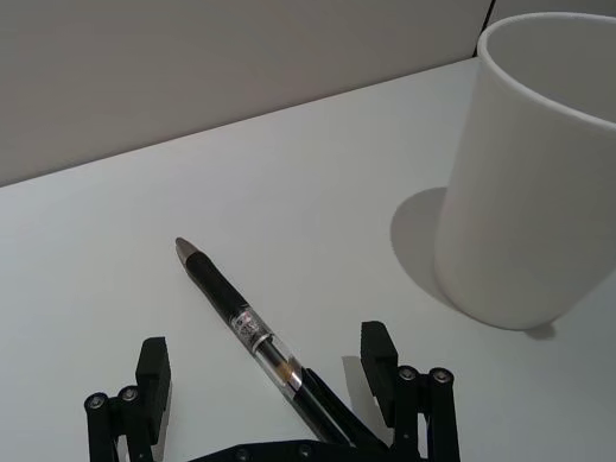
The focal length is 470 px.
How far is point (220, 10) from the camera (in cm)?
26.2
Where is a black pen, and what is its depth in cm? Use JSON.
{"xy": [242, 323], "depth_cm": 19.4}
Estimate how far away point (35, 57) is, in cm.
23.0
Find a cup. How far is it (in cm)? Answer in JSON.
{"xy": [535, 175], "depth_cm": 14.8}
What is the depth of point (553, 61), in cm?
18.4
